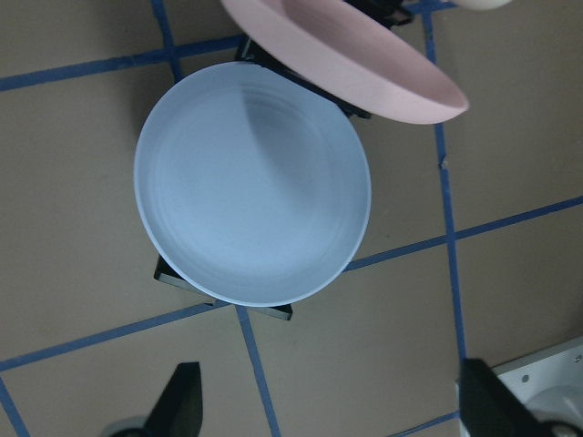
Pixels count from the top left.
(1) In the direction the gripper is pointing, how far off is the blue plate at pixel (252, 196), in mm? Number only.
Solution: 224
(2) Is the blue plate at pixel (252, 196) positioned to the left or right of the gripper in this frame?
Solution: left
